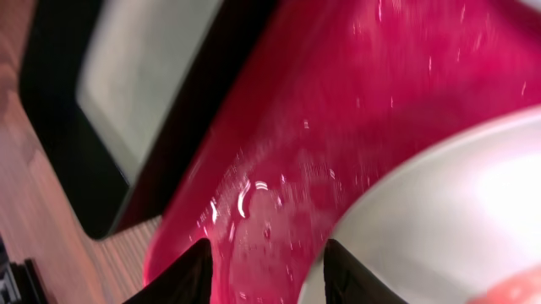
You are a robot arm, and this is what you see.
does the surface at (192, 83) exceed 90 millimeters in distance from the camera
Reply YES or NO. YES
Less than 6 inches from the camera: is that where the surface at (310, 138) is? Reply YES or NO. YES
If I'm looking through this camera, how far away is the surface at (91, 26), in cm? Seen from the camera, the surface at (91, 26) lies at a depth of 23 centimeters.
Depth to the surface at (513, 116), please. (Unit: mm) Looking through the camera, the surface at (513, 116) is about 86 millimeters away.
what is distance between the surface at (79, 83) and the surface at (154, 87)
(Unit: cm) The actual distance between the surface at (79, 83) and the surface at (154, 87) is close to 11 centimeters.
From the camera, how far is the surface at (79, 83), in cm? In this image, the depth of the surface at (79, 83) is roughly 25 centimeters.
